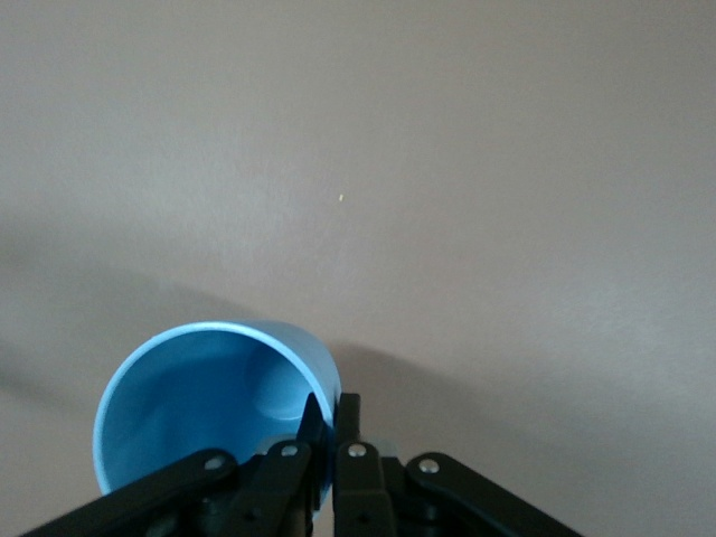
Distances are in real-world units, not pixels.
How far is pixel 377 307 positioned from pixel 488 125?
154 millimetres

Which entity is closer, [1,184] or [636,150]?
[636,150]

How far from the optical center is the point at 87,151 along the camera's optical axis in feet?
1.08

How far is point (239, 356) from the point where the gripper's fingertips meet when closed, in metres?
0.08

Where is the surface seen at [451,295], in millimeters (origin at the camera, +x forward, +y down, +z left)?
(309, 16, -64)

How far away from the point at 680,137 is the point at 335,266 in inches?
10.38

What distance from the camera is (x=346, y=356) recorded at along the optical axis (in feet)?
1.02

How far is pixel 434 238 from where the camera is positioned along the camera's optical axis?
1.024 ft

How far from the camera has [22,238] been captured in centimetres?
32.9

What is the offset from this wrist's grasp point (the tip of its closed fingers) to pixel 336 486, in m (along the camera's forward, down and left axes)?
(-0.061, -0.011, -0.004)

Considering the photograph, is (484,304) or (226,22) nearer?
(484,304)

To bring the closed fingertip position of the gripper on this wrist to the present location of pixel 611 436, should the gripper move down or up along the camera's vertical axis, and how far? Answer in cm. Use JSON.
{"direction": "down", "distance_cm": 5.1}

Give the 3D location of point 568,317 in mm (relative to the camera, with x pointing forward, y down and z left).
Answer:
(304, 31, -146)

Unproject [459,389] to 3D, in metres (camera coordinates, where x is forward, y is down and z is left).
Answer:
(0.306, 0.082, -0.069)

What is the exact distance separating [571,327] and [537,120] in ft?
0.49

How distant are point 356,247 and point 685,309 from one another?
23.5 cm

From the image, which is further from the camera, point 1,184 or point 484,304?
point 1,184

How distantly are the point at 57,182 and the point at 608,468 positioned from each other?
1.489ft

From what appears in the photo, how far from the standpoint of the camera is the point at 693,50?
30.9 cm

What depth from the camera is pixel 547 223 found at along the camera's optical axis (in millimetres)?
308

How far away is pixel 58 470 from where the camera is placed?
318 millimetres

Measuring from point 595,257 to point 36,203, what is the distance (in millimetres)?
419

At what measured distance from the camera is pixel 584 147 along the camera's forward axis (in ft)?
1.02

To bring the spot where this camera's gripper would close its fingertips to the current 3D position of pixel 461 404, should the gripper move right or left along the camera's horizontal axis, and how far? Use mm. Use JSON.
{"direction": "right", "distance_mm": 81}

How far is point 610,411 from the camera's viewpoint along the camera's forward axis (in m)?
0.30
